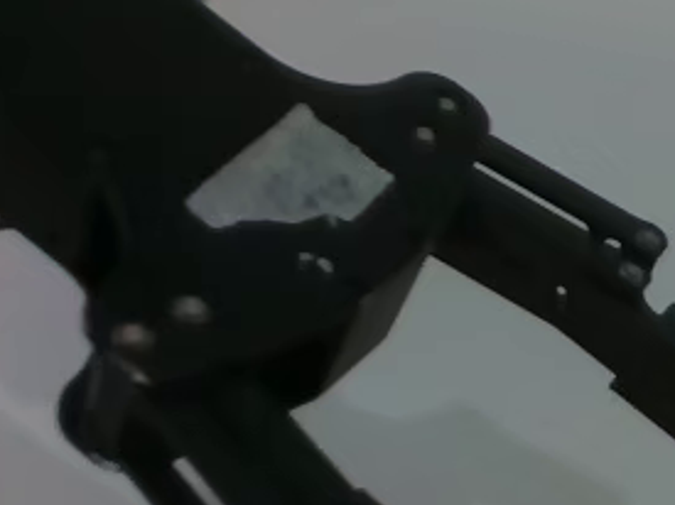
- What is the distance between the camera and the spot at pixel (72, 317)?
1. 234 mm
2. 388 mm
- 2
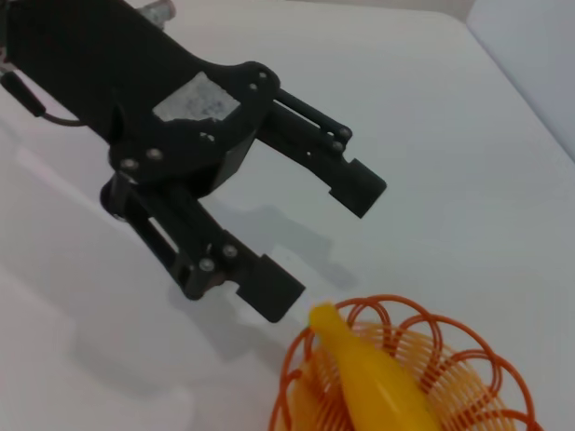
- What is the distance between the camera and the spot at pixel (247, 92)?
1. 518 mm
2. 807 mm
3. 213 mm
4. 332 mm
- 3
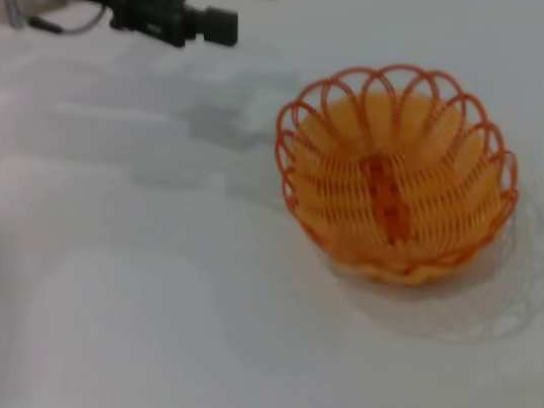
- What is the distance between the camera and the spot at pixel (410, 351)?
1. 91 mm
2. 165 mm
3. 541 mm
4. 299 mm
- 4
